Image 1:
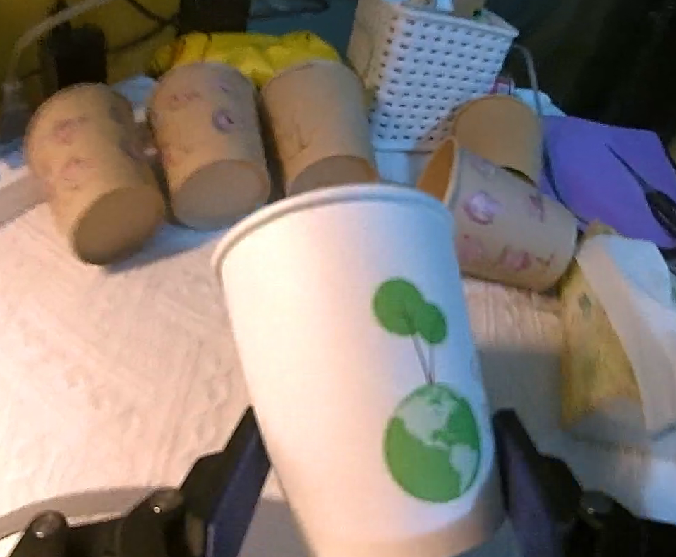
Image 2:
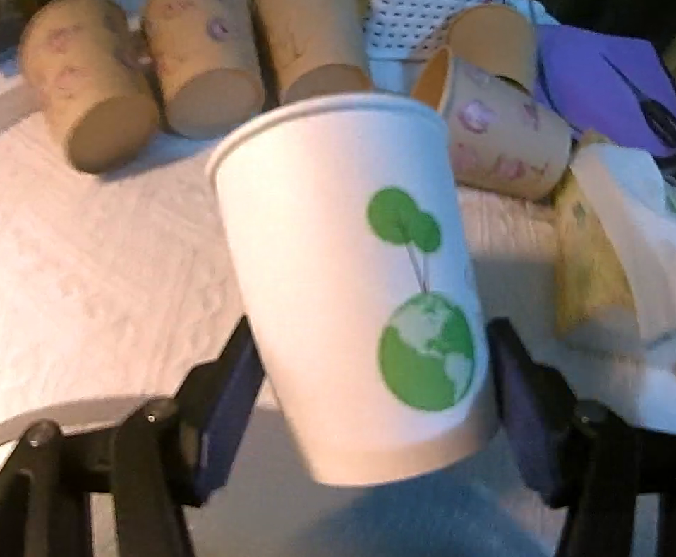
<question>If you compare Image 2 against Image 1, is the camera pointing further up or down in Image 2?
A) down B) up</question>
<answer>A</answer>
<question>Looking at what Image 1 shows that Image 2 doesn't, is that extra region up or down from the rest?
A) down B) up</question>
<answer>B</answer>
